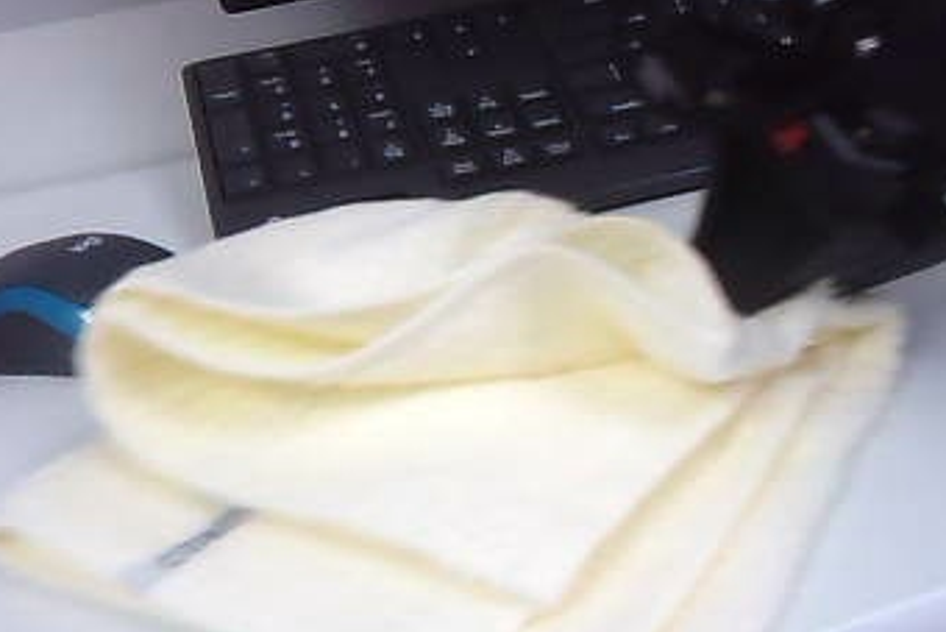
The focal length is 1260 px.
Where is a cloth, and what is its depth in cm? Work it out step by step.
Pixel: (435, 455)
Opposite edges: (92, 317), (793, 562)
Apparent span = √((793 - 92)² + (562 - 317)²) = 743 px
Physical span ≈ 18.6 cm
Depth = focal length × physical span / apparent span = 1260 × 18.6 / 743 = 31.5 cm
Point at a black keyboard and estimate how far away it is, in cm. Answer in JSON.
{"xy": [491, 96], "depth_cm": 52.7}
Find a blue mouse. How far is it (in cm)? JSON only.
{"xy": [15, 318], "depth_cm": 41.4}
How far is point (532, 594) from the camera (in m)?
0.286
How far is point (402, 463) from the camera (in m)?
0.322
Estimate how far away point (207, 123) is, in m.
0.523
